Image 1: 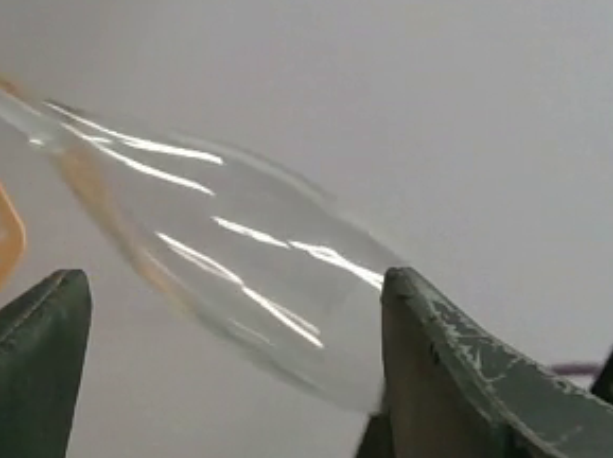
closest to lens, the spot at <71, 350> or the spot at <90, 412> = the spot at <71, 350>
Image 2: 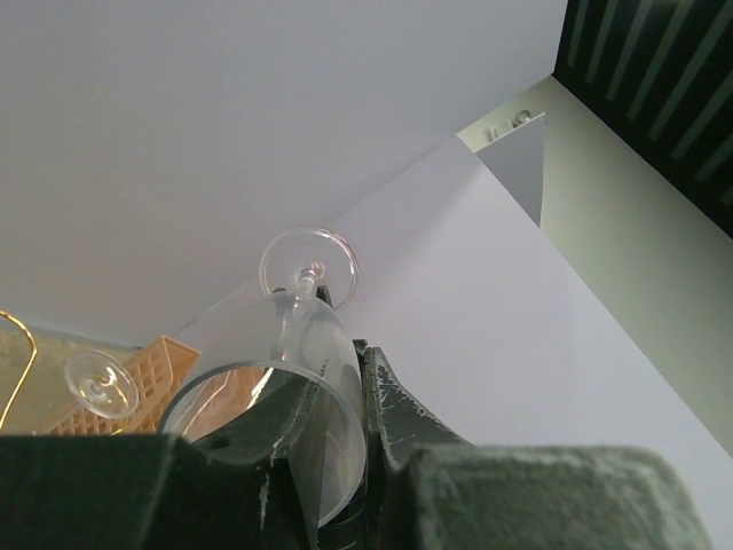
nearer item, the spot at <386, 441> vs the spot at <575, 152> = the spot at <386, 441>
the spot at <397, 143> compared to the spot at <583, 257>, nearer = the spot at <397, 143>
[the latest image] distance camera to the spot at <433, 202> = 103.8 centimeters
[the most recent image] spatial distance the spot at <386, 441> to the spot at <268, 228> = 95.1 centimeters
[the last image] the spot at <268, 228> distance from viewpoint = 98.3 centimeters
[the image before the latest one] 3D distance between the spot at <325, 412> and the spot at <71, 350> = 60.5 centimeters
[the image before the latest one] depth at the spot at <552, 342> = 71.4 centimeters
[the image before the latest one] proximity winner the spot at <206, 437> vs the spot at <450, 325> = the spot at <450, 325>
